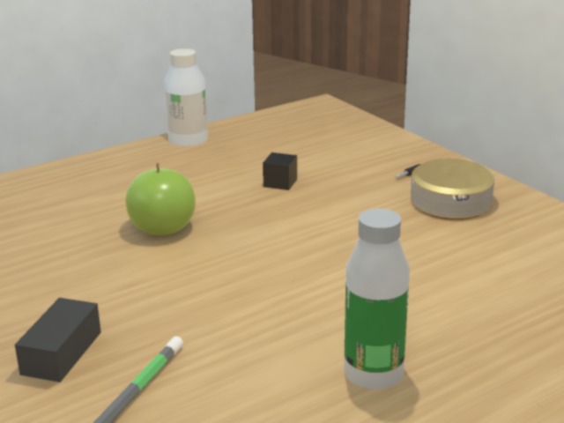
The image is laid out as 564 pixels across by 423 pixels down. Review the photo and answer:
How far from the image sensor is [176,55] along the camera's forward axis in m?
1.075

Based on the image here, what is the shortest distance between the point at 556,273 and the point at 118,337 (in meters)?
0.397

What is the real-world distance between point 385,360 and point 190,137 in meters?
0.513

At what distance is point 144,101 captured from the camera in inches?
53.62

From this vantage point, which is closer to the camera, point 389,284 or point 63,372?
point 389,284

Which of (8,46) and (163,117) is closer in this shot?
(8,46)

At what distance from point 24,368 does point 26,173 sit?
394 millimetres

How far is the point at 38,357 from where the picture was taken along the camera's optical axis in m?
0.695

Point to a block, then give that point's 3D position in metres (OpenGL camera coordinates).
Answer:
(58, 339), at (-0.171, -0.098, -0.701)

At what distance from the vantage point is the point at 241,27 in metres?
1.410

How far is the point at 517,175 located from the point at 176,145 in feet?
1.513

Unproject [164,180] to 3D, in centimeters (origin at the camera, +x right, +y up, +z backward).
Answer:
(-11.3, 3.0, -88.1)

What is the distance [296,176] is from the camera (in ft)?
3.344

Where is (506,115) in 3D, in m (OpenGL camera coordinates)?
(0.299, 0.129, -1.218)

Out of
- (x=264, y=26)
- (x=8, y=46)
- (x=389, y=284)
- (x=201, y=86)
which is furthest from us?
(x=264, y=26)

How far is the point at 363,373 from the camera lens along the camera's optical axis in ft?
2.244

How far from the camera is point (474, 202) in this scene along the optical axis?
922 millimetres

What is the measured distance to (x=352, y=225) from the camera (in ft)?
3.034
